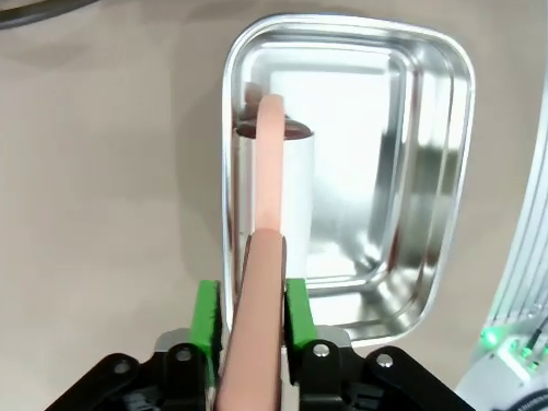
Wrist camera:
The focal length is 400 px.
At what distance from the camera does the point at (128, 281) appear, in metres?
approximately 0.256 metres

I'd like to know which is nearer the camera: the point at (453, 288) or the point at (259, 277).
the point at (259, 277)

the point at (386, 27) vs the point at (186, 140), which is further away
the point at (186, 140)

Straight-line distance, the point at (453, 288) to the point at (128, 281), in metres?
approximately 0.255 metres

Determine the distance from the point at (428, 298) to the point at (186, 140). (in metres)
approximately 0.175 metres

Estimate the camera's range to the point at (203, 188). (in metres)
approximately 0.239 metres

